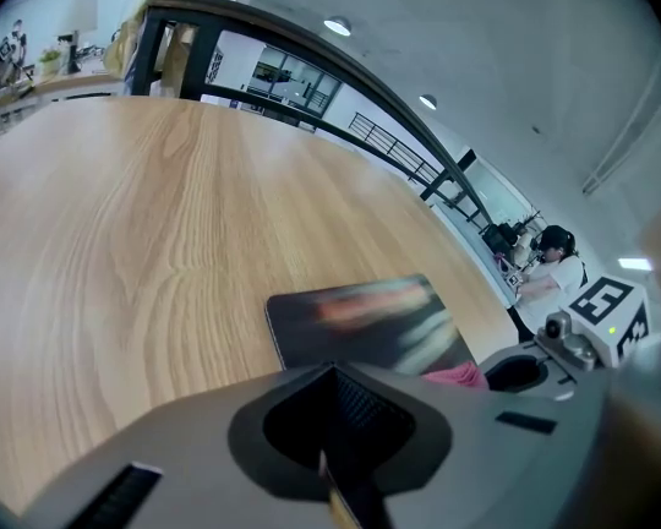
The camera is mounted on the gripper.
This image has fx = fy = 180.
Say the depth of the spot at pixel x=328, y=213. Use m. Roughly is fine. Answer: about 0.22 m
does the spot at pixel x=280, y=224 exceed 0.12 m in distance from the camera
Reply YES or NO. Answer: YES
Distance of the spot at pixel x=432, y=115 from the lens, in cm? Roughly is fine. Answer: about 418 cm
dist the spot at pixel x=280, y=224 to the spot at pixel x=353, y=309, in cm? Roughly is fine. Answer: about 10 cm
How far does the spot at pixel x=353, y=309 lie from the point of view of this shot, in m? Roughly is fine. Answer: about 0.15 m
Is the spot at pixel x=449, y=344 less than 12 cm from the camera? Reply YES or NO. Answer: NO
